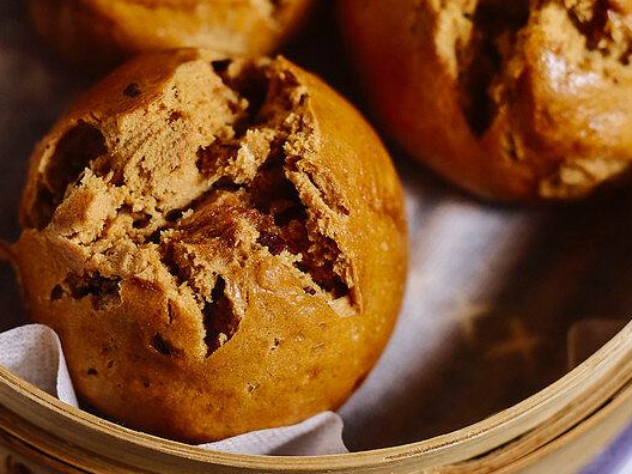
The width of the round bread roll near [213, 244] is 0.069 m.
